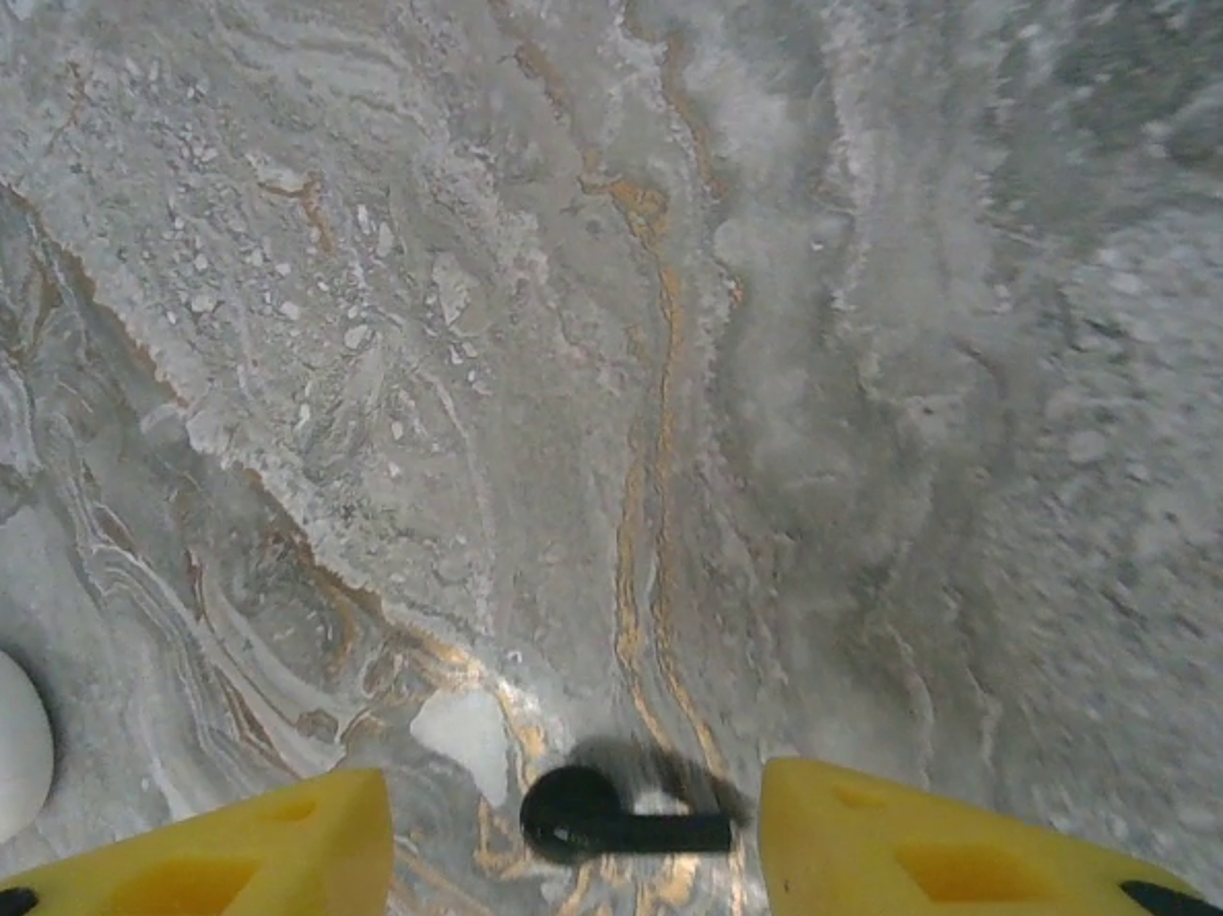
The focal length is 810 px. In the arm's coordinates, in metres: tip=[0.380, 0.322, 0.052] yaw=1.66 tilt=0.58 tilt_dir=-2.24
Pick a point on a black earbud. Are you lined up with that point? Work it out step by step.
Black earbud: at (617, 820)
Where the gripper would land: (665, 715)
Error right in the image ≈ -0.004 m
Error up in the image ≈ -0.014 m
Image right, in the arm's axes = (cos(yaw), sin(yaw)) = (cos(1.66), sin(1.66)) = (-0.089, 0.996)
Image up, in the arm's axes = (-sin(yaw), cos(yaw)) = (-0.996, -0.089)
Move = error right × image right + error up × image up = -0.004 × (-0.089, 0.996) + (-0.014) × (-0.996, -0.089) = (0.014, -0.003) m
New position = tip + move = (0.380, 0.322) + (0.014, -0.003) = (0.394, 0.319) m
Distance to move = √(0.014² + (-0.003)²) = 0.014 m
Lined up (within 0.02 m)? 0.014 < 0.02, so yes
